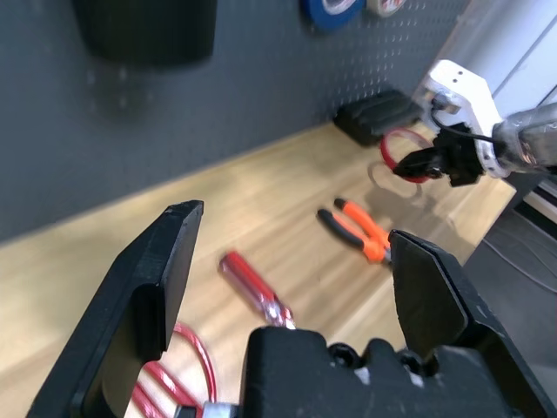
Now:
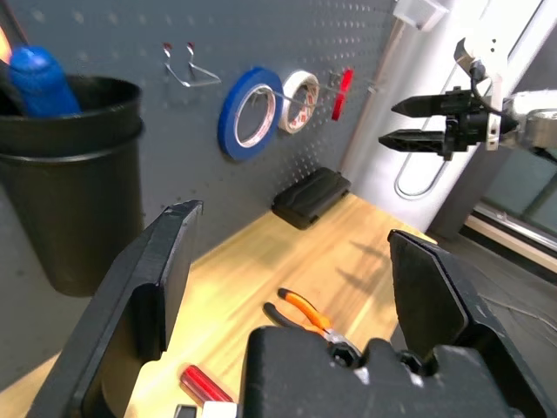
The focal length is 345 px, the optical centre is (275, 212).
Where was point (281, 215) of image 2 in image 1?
[343, 130]
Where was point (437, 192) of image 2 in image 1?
hidden
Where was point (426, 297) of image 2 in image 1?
on the gripper
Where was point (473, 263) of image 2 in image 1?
[524, 241]
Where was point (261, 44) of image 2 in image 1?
out of view
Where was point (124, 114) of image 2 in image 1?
out of view
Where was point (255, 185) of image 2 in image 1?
[325, 77]
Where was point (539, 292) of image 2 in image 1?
out of view
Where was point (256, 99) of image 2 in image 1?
out of view
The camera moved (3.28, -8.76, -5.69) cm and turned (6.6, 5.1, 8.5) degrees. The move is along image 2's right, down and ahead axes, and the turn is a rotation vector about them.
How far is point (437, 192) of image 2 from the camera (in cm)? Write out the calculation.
Match in image 1: hidden, so can't triangulate
Depth by eye: about 103.9 cm
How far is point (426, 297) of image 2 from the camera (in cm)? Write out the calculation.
Match in image 1: it moves with the camera, so can't triangulate
Depth by eye: about 9.8 cm
